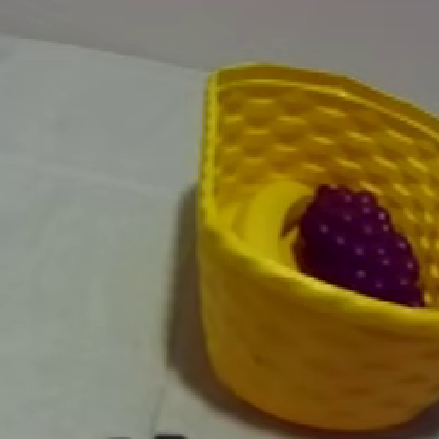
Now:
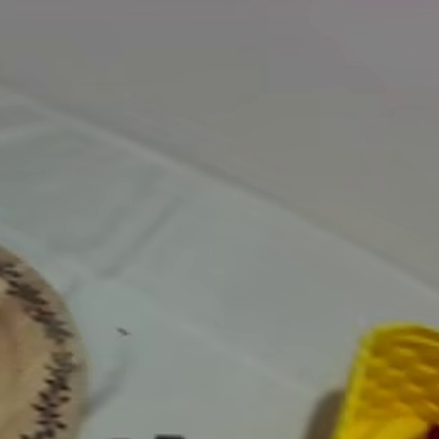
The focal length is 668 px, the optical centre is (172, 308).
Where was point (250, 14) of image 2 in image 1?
out of view
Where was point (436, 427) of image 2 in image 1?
[322, 188]
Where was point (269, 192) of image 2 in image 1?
[81, 38]
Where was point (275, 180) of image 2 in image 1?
[85, 23]
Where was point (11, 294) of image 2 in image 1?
out of view
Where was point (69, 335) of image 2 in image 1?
out of view
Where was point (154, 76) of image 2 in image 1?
out of view
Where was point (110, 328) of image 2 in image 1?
out of view
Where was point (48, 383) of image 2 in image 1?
out of view
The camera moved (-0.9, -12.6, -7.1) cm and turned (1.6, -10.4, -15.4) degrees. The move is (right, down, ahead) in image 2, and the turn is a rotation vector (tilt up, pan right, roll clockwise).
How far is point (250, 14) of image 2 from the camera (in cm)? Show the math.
Match in image 1: out of view, so can't triangulate
Depth by eye: about 60.2 cm
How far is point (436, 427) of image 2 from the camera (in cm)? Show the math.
Match in image 1: (322, 188)
Lens distortion: too large to triangulate
Depth by eye: about 49.3 cm
